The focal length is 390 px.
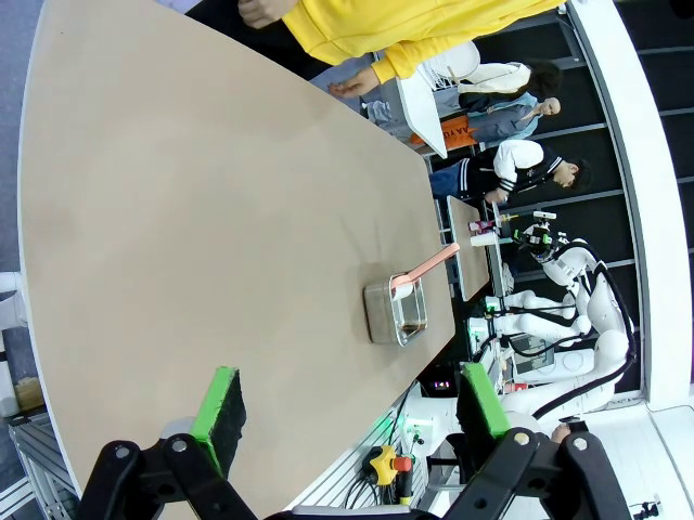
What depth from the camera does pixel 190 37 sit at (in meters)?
0.382

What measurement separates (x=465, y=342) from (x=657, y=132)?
13.123 ft

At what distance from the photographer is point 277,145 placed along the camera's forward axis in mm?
515

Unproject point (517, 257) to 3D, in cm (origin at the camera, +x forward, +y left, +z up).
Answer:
(480.7, -224.0, 11.3)

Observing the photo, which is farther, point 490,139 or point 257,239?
point 490,139

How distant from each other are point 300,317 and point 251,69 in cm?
34.2

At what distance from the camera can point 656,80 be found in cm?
341.5

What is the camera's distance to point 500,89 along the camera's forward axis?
2628 mm

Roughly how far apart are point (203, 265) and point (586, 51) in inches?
222.31

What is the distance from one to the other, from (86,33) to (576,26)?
229.93 inches

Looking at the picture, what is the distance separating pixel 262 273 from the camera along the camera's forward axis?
449 millimetres

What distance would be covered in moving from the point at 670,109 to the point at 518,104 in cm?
251.4

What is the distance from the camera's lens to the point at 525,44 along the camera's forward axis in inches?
174.56

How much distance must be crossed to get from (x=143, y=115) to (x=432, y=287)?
888mm

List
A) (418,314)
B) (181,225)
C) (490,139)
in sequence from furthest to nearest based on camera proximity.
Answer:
(490,139)
(418,314)
(181,225)

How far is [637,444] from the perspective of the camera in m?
3.081

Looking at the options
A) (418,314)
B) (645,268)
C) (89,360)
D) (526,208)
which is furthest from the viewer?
(526,208)

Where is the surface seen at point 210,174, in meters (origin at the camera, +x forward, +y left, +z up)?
(0.395, 0.143, 0.097)

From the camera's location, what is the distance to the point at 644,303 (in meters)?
3.822

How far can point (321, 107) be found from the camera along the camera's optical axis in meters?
0.649

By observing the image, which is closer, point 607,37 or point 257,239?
point 257,239

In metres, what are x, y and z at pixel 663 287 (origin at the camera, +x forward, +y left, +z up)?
(3.605, -3.775, -0.258)

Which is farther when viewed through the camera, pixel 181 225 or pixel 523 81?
pixel 523 81
